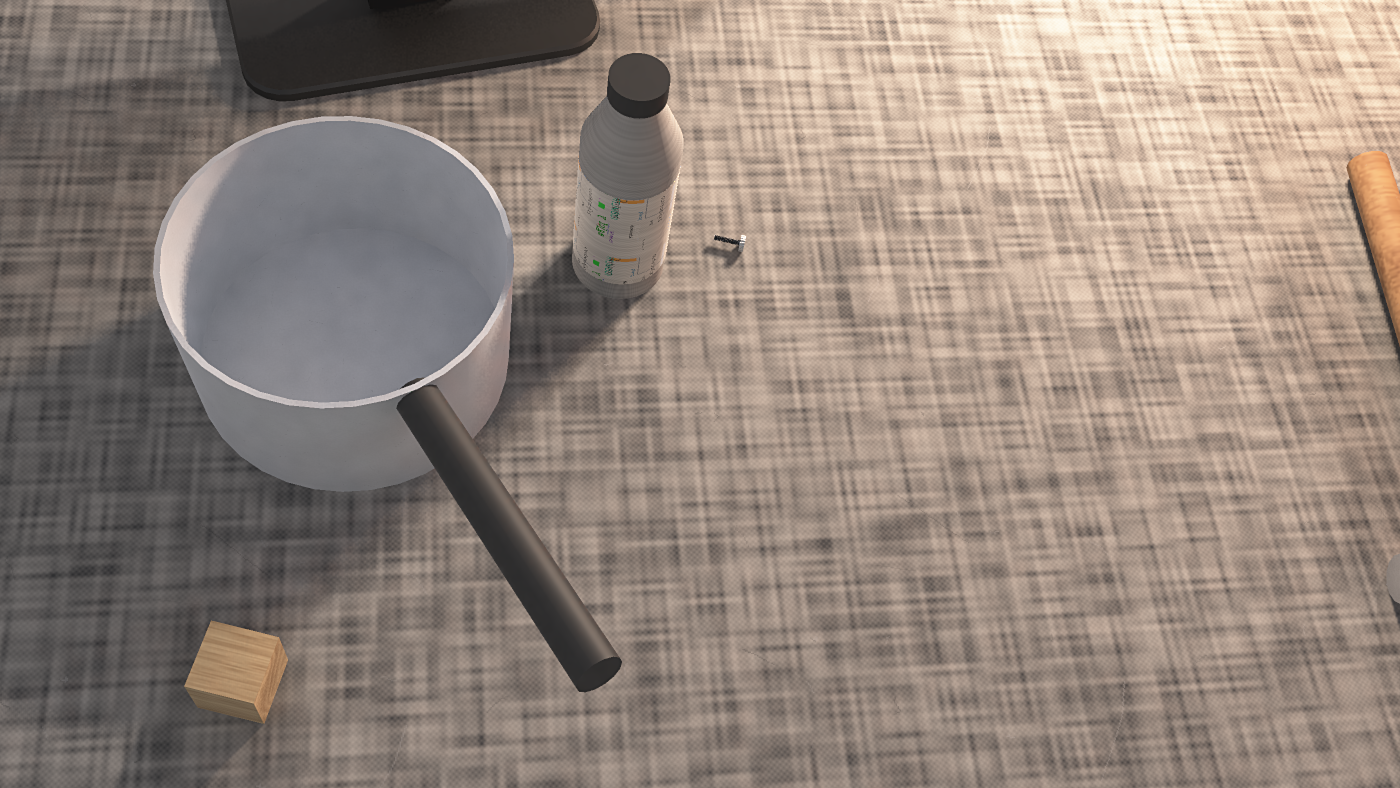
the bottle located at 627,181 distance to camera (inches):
28.6
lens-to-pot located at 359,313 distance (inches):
31.2
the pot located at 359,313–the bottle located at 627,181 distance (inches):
6.9
